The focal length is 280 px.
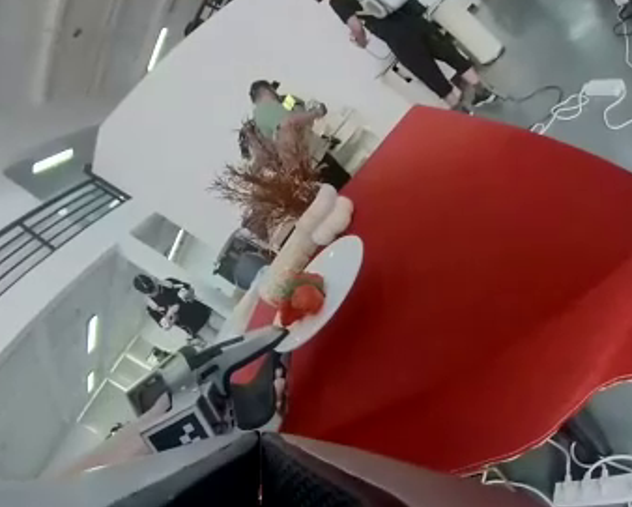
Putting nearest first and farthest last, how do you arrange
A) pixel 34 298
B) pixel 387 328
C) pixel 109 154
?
pixel 387 328 < pixel 34 298 < pixel 109 154

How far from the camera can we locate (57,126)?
3610mm

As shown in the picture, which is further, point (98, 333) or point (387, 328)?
point (98, 333)

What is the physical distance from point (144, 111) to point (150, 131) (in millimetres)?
278

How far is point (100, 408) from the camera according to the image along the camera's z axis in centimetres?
395.6

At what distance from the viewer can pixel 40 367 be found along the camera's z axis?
2.392m

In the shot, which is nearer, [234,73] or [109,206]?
[234,73]

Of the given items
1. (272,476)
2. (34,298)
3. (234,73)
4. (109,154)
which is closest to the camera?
(272,476)

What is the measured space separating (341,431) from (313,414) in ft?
0.158

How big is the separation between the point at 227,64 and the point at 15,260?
131.39 inches

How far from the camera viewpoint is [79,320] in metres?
3.063

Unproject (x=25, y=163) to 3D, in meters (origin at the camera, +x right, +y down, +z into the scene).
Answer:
(-4.530, -1.694, 3.104)

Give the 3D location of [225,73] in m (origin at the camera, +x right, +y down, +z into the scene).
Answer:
(-0.931, -2.047, 2.872)

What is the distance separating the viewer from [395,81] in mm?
2635

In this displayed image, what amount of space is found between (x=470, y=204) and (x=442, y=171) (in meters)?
0.103

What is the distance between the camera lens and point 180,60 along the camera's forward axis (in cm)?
282.5

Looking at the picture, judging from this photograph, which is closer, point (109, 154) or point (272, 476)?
point (272, 476)

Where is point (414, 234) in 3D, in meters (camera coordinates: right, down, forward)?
(0.105, -0.021, 0.306)

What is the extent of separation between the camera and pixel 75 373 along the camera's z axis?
3.350 m

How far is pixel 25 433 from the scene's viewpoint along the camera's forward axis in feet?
7.348

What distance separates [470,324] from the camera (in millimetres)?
173

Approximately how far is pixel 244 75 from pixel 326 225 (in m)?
3.121

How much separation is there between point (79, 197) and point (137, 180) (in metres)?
0.958
